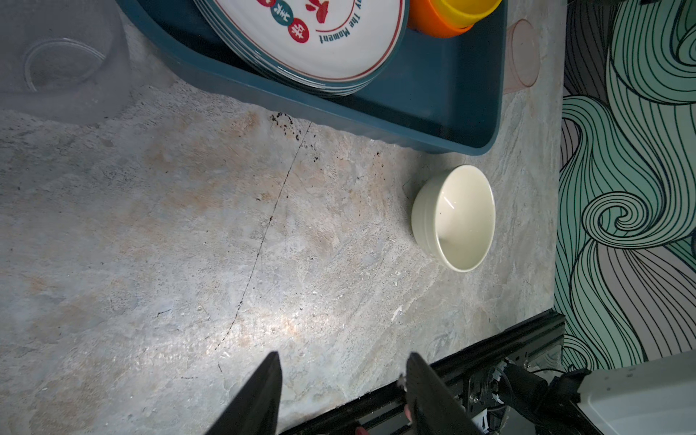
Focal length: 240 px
With col = int(2 * x / width), which index would the yellow bowl @ (460, 14) get, column 1 or column 0?
Answer:
Column 1.
To move the cream bowl @ (453, 215) farther from the frame's centre, would a left or right pan of the camera help?
Answer:
Left.
